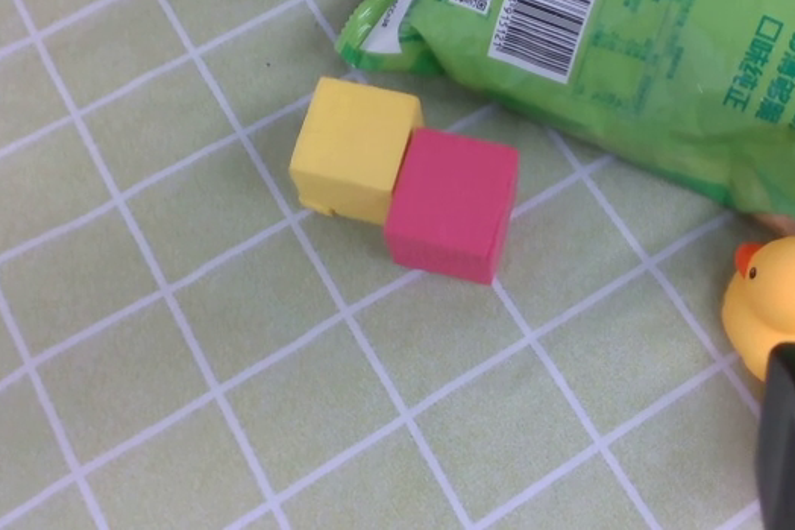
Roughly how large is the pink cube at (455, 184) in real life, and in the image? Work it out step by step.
Actual span ≈ 4.9 cm
Endpoints: (436, 272), (466, 137)
Apparent span = √((466 - 436)² + (272 - 137)²) = 138 px
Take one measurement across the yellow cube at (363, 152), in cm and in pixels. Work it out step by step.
Actual span ≈ 3.6 cm
Endpoints: (300, 130), (399, 165)
Apparent span = √((399 - 300)² + (165 - 130)²) = 105 px
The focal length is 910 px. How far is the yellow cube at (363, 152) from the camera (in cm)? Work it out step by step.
Depth = focal length · actual span / apparent span = 910 · 3.6 / 105 = 31.2 cm
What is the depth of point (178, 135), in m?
0.350
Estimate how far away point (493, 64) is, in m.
0.317
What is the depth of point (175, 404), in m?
0.309
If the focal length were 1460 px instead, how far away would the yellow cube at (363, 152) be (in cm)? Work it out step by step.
Depth = focal length · actual span / apparent span = 1460 · 3.6 / 105 = 50.1 cm
